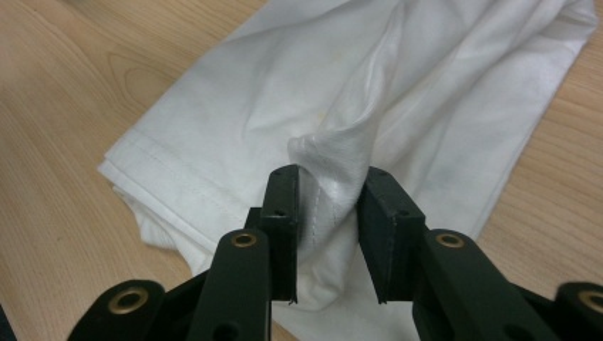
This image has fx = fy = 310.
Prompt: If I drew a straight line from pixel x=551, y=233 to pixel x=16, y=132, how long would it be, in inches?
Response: 12.0

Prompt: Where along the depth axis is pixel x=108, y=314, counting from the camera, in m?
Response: 0.052

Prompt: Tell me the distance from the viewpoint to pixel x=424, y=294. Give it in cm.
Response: 6.8

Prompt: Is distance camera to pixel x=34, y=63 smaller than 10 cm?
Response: nope

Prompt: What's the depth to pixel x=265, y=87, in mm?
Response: 173

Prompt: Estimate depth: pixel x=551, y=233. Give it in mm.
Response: 125

